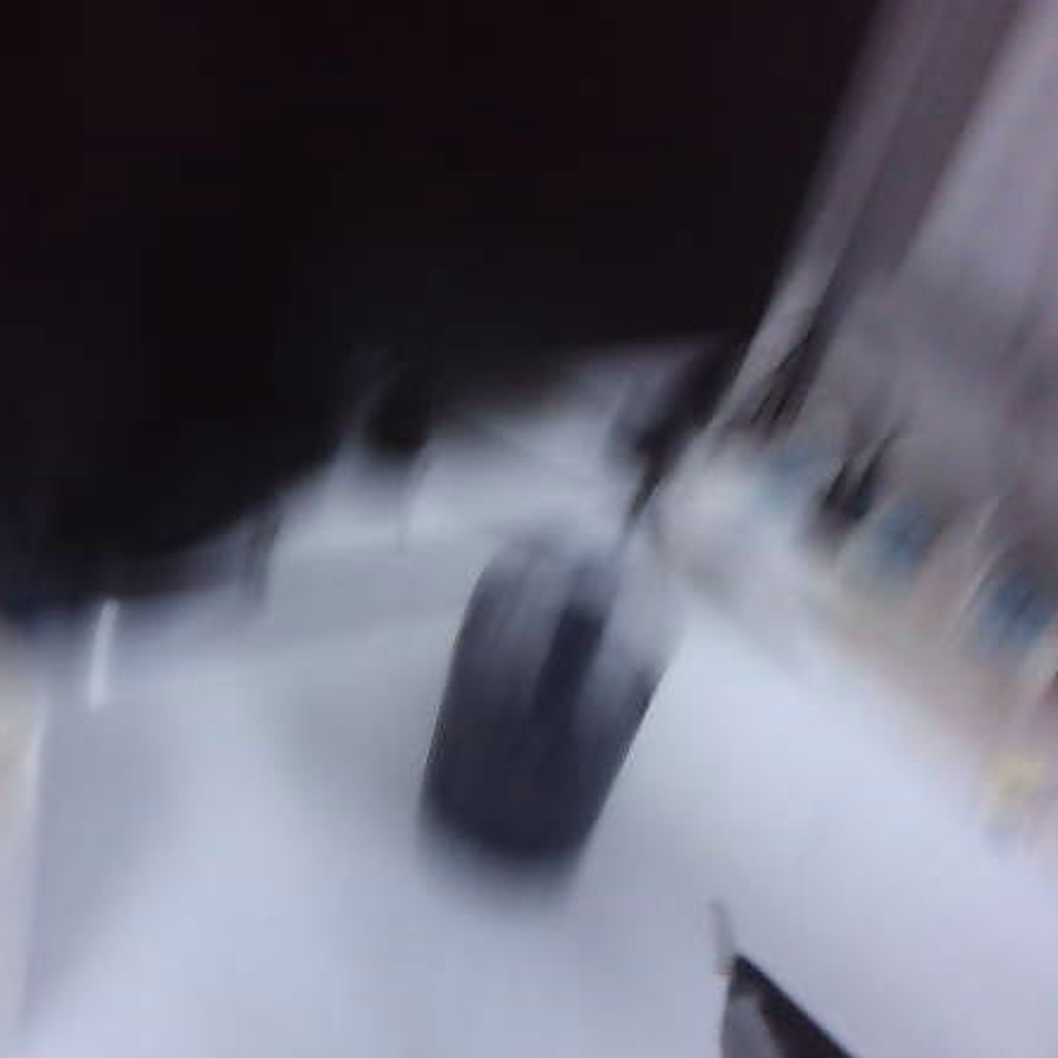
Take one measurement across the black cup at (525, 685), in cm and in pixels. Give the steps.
Actual size ≈ 7.0 cm
Edge pixels: (452, 662), (643, 722)
Size in the image = √((643 − 452)² + (722 − 662)²) = 200 px
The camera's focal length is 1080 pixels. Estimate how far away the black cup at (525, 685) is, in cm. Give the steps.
Distance from the camera = focal length × actual size ÷ size in the image = 1080 × 7.0 ÷ 200 = 37.8 cm
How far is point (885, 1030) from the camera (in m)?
0.40
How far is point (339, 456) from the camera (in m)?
0.62
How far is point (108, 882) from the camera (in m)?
0.39
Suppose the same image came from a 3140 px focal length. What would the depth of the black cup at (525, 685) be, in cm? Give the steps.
Distance from the camera = focal length × actual size ÷ size in the image = 3140 × 7.0 ÷ 200 = 109.9 cm
